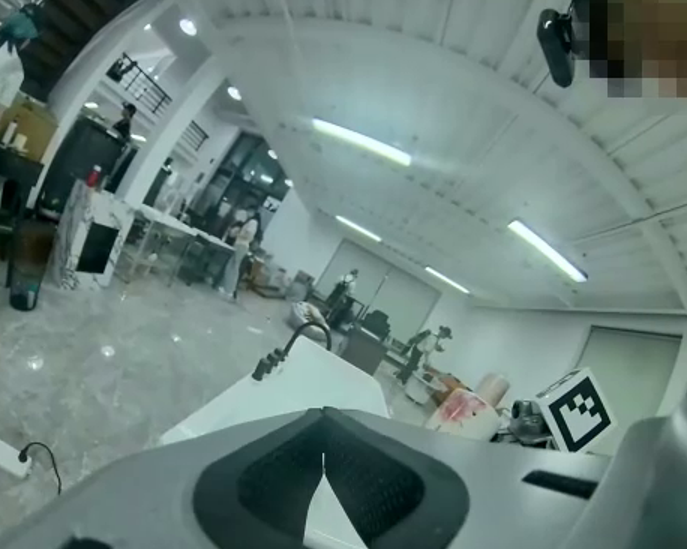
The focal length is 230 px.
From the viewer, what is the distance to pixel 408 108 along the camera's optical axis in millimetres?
2046

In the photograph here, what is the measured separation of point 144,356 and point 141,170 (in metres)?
1.83

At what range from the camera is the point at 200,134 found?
6.75 metres

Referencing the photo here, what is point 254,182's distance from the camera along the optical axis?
6.21 metres

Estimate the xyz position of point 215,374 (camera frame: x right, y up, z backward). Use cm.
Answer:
(-98.1, -76.5, -147.2)

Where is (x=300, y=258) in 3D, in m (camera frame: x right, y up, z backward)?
(-1.076, 0.410, -5.692)

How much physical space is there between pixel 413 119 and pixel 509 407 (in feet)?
15.10

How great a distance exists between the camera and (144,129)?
4.96 metres

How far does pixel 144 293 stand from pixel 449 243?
490.7 centimetres

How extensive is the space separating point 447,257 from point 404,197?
2.00 m

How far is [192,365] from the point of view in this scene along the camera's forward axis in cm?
139.6

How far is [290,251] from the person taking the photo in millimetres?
5730

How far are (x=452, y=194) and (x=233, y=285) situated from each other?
3.64 meters

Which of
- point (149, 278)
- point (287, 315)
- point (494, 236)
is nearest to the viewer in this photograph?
point (149, 278)

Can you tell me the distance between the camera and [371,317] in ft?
13.97

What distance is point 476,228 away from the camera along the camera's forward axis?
11.069ft

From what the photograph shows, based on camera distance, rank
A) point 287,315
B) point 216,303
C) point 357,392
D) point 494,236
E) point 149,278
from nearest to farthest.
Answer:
point 357,392
point 149,278
point 216,303
point 494,236
point 287,315

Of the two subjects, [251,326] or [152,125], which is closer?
[251,326]

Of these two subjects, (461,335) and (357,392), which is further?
(461,335)

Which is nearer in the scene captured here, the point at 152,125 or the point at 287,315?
the point at 287,315

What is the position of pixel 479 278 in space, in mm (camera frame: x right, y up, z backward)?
(3110, -40, -4907)

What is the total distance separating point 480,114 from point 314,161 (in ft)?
9.77

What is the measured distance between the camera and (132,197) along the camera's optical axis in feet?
5.56
